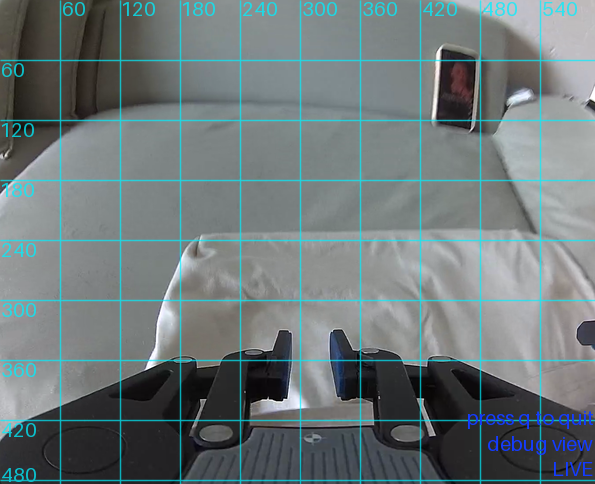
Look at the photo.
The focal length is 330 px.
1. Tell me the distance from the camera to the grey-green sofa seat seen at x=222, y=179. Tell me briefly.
0.351 metres from the camera.
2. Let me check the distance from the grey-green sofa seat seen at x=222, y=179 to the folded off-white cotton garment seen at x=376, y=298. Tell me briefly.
About 0.213 metres apart.
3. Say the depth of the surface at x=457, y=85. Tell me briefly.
Roughly 0.475 metres from the viewpoint.
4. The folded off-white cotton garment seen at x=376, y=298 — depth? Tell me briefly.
Estimated at 0.241 metres.
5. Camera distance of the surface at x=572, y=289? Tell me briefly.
Roughly 0.232 metres.
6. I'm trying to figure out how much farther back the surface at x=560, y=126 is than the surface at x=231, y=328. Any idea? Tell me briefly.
Around 0.188 metres deeper.
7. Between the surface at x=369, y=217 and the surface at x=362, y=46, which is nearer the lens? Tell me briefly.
The surface at x=369, y=217, it seems.
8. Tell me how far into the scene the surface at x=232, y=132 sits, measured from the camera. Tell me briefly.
Close to 0.435 metres.
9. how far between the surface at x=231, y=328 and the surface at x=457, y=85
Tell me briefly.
They're about 0.535 metres apart.
